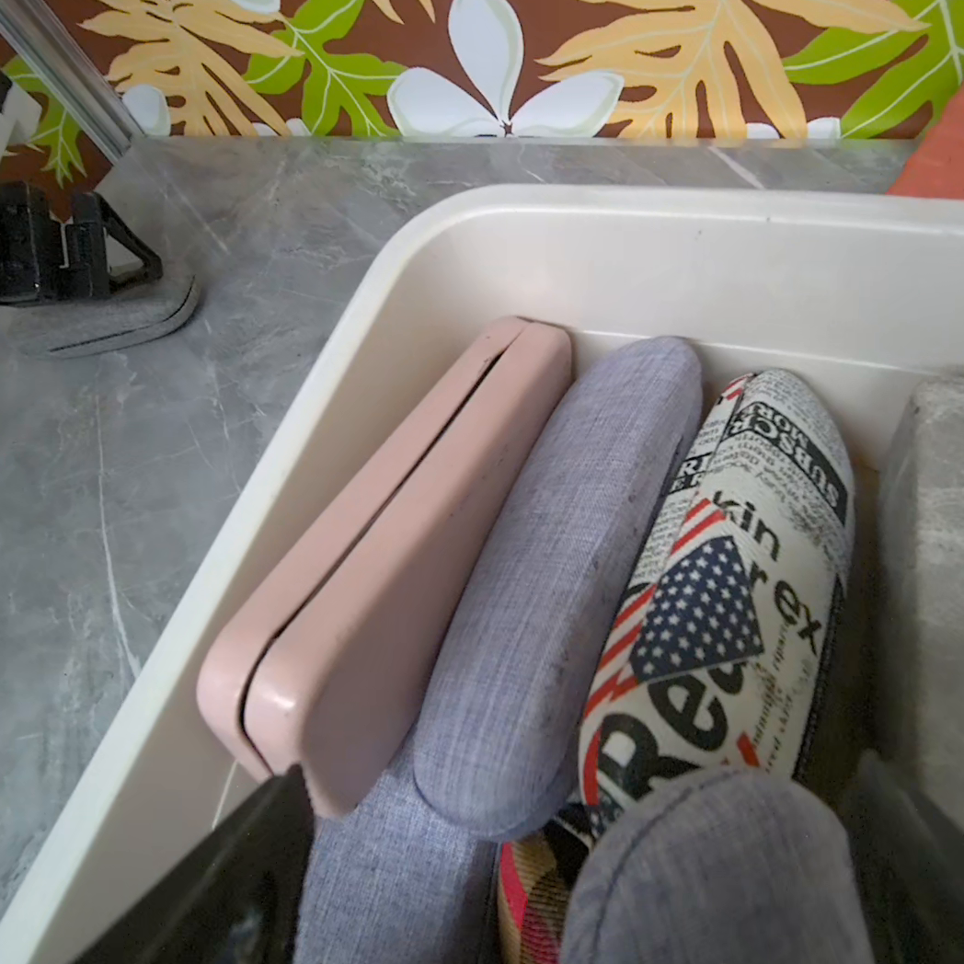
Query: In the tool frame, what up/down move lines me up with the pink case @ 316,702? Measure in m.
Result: Down by 0.021 m.
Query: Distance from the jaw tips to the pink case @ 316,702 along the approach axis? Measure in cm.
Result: 3.9 cm.
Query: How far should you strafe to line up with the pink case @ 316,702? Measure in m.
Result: Left by 0.056 m.
